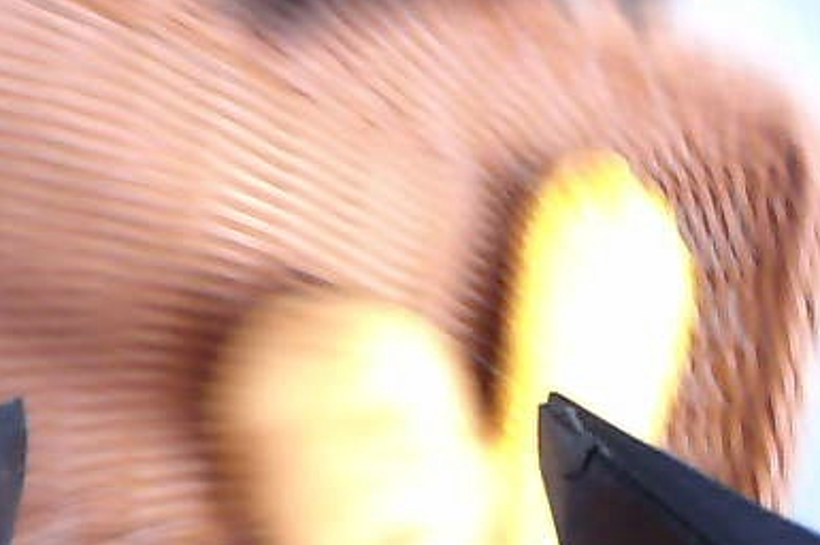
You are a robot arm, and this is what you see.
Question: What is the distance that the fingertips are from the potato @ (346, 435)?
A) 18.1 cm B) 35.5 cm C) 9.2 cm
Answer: C) 9.2 cm

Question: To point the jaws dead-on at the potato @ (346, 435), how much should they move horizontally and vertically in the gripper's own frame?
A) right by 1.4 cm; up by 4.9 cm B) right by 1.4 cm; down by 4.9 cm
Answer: B) right by 1.4 cm; down by 4.9 cm

